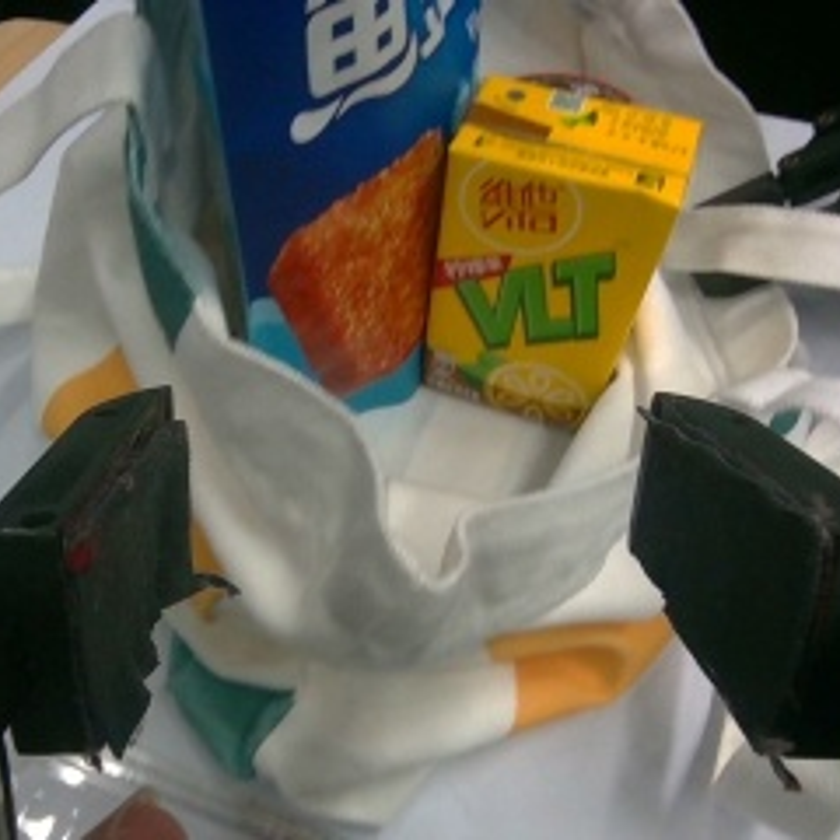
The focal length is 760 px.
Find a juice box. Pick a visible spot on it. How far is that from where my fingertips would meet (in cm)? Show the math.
Where the fingertips would meet: pixel (407, 434), depth ≈ 11.2 cm
Juice box: pixel (551, 246), depth ≈ 21.9 cm
Ahead = object depth − fingertip depth = 21.9 − 11.2 = 10.7 cm
Right of the fingertips ≈ 5.1 cm
Down from the fingertips ≈ -5.2 cm
Straight-line distance = √(ahead² + right² + down²) = √(10.7² + 5.1² + (-5.2)²) = 12.9 cm
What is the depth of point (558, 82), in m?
0.281
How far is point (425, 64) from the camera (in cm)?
19.8
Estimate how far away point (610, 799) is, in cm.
21.0
